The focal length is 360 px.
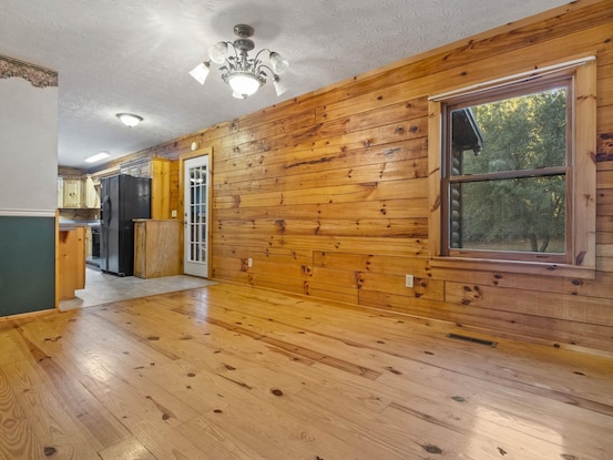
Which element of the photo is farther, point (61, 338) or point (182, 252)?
point (182, 252)

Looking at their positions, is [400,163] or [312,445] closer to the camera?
[312,445]

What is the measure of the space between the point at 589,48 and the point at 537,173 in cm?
85

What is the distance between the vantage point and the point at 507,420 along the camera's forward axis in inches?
65.0

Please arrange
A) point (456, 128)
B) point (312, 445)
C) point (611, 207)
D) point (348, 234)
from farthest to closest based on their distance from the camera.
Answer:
point (348, 234) → point (456, 128) → point (611, 207) → point (312, 445)

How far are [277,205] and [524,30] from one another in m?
2.81

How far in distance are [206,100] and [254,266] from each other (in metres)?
2.06

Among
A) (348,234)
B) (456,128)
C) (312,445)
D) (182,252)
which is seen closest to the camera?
(312,445)

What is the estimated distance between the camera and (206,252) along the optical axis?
17.3 feet

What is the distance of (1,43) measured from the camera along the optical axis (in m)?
2.97

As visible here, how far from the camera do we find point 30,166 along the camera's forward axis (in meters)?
3.22

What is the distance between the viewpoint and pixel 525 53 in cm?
258

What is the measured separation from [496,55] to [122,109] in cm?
416

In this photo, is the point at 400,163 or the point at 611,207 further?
the point at 400,163

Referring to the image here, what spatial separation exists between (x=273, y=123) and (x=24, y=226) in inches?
106

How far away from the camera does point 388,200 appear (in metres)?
3.25

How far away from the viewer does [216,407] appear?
1750mm

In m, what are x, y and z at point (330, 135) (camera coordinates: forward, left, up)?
(3.72, -0.25, 0.97)

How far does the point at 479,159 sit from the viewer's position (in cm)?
284

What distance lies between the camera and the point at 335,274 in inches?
144

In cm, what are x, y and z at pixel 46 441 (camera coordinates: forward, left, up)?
(152, 108, -88)

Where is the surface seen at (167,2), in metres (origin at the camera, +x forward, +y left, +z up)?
(2.47, 0.94, 1.54)

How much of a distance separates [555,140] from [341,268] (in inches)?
81.0
